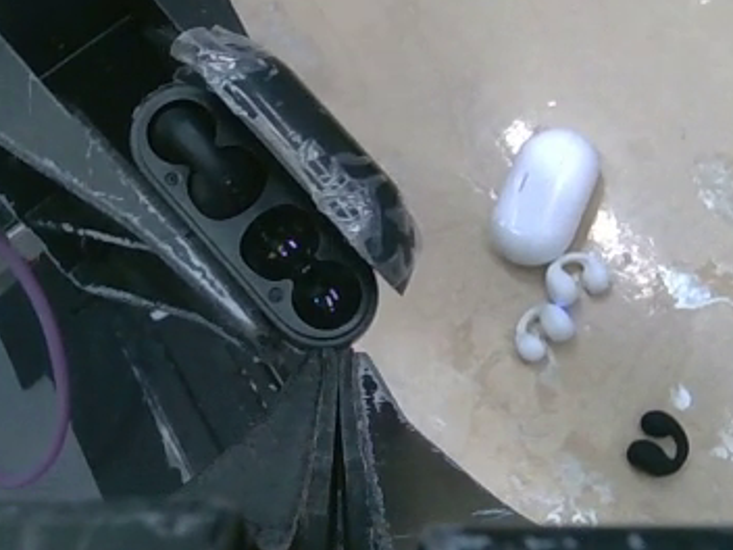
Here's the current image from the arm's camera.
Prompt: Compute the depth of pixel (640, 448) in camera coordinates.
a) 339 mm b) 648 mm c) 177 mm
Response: a

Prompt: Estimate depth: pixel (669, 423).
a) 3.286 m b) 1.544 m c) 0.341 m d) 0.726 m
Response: c

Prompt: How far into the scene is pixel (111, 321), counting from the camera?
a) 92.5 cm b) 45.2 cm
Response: b

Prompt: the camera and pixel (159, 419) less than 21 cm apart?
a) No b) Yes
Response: a

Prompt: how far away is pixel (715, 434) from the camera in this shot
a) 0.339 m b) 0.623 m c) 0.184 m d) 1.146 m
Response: a

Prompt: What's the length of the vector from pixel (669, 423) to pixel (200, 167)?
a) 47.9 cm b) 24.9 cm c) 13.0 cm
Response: b

